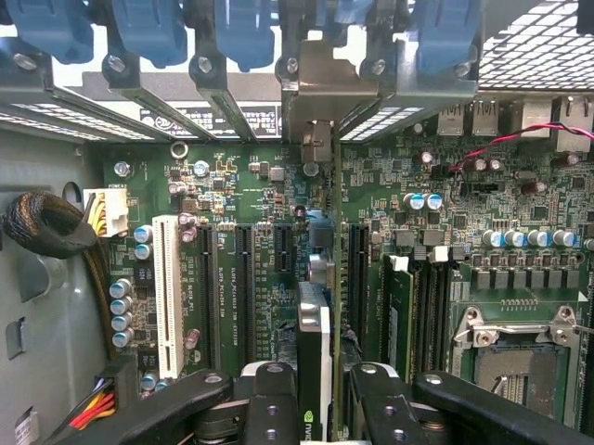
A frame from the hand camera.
Input: How far off is the CPU socket at (x=516, y=343) from whoever took this picture, in inches?
Output: 8.3
Input: delta depth the green motherboard at (x=233, y=185) vs the spot at pixel (x=21, y=94), in inches?
Output: 4.3
Input: At what distance from the camera does the gpu at (x=314, y=349) appear, in inches?
Output: 5.3
Input: Please give distance of the CPU socket at (x=516, y=343) from the spot at pixel (x=450, y=146). Measure in inches.
Output: 4.8
Input: Quick one: depth of the spot at pixel (x=450, y=146), in inches?
Output: 7.7
Input: what is distance of the spot at pixel (x=165, y=415) to the camera
Measure in inches.
Output: 3.2
Input: Which is the more faraway one, the spot at pixel (x=87, y=216) or the spot at pixel (x=494, y=373)?
Output: spot at pixel (x=494, y=373)
Input: Work out how far the spot at pixel (x=465, y=106) is from the camera's viewpoint. Measure in inches.
Output: 7.2
